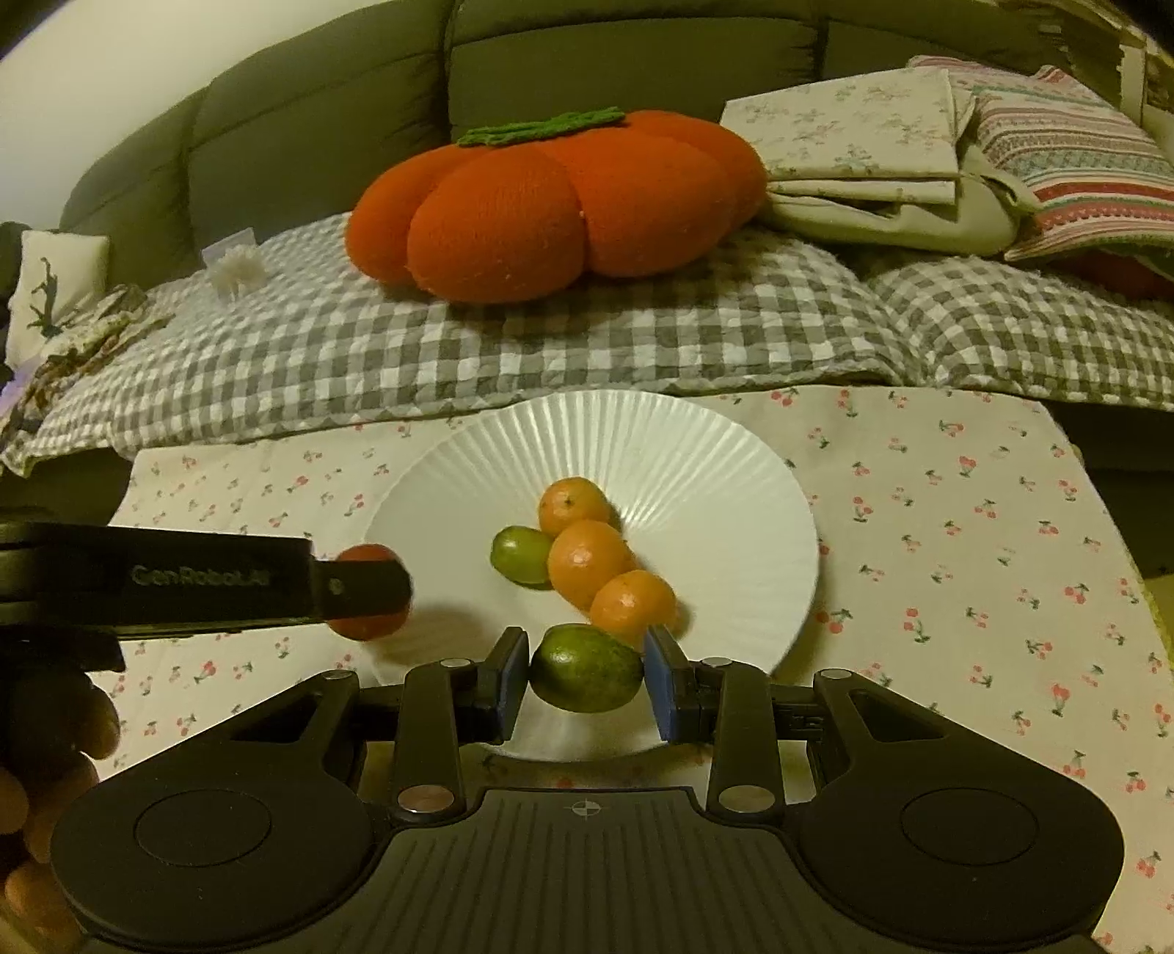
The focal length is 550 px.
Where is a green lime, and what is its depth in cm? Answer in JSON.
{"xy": [519, 551], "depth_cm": 25.5}
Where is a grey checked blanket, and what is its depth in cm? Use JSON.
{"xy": [315, 349], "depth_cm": 39.1}
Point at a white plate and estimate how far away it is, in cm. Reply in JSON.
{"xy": [715, 514], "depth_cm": 26.3}
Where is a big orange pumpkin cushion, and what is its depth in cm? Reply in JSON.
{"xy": [633, 197], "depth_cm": 31.5}
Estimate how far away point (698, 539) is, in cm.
26.3
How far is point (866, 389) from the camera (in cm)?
31.7
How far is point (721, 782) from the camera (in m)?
0.06
